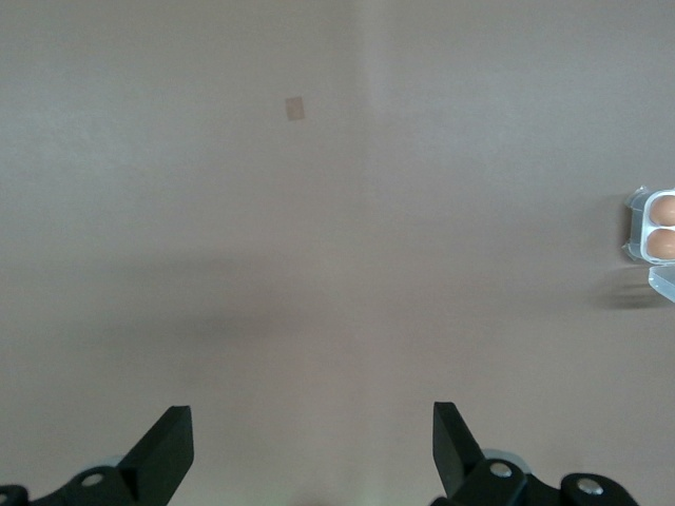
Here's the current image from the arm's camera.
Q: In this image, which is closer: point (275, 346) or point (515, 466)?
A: point (515, 466)
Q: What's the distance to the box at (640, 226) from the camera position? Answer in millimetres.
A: 565
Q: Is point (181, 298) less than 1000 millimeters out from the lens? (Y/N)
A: Y.
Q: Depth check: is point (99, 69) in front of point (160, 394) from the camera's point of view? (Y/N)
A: Y.
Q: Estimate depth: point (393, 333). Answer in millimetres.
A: 619
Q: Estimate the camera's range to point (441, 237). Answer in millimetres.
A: 590
